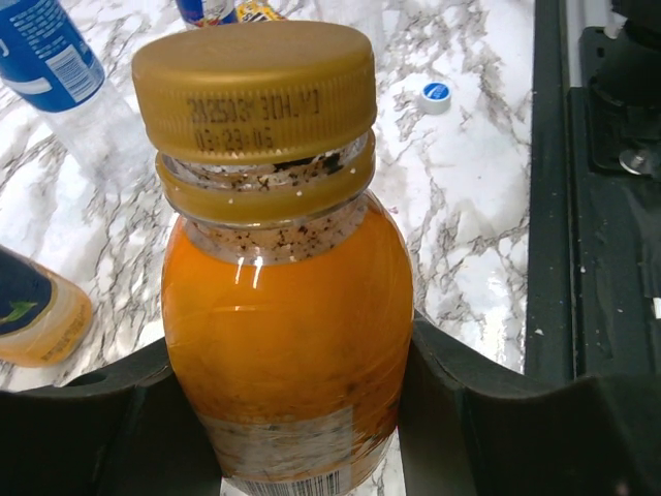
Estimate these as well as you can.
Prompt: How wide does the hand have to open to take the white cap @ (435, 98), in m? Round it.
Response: 0.03 metres

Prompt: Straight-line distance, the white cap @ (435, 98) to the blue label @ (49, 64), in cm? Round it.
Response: 31 centimetres

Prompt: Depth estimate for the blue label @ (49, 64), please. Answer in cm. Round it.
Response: 27 centimetres

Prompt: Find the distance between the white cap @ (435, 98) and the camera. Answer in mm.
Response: 383 millimetres

